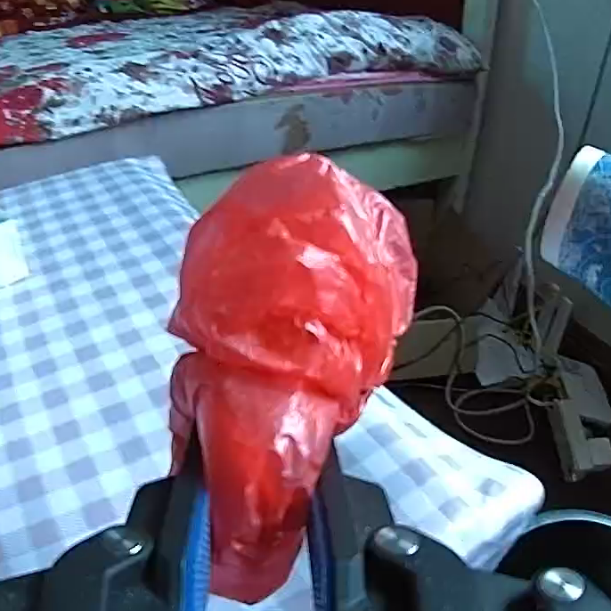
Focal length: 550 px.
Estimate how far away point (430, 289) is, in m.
1.07
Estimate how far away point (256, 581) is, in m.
0.10
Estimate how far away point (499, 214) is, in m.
1.04
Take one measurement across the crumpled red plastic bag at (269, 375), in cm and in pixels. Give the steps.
Physical size ~ 4.0 cm
Endpoints: (176, 337), (359, 413)
Size in the image = sqrt((359 - 176)**2 + (413 - 337)**2) = 198 px
